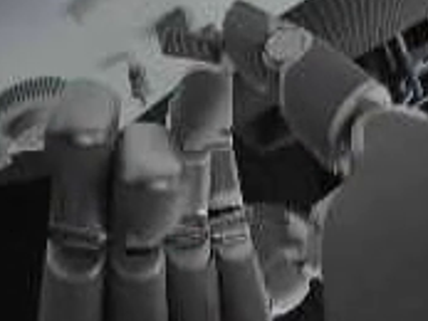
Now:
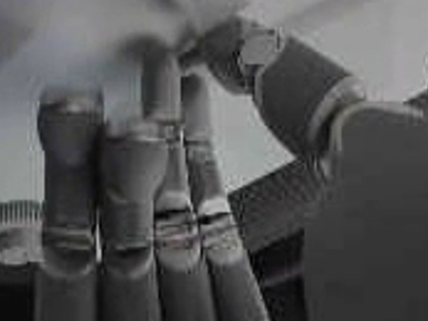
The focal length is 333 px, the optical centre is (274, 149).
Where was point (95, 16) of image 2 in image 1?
out of view
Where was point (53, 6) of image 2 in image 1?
out of view
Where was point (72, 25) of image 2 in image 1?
out of view
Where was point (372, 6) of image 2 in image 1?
out of view
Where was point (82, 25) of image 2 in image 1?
out of view
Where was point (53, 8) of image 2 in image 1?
out of view
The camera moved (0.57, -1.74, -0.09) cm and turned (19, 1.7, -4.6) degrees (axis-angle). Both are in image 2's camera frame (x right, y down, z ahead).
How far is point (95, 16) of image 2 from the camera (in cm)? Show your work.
In image 1: out of view, so can't triangulate
Estimated depth ≈ 9.9 cm
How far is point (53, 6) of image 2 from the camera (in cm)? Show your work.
In image 1: out of view, so can't triangulate
Estimated depth ≈ 8.8 cm
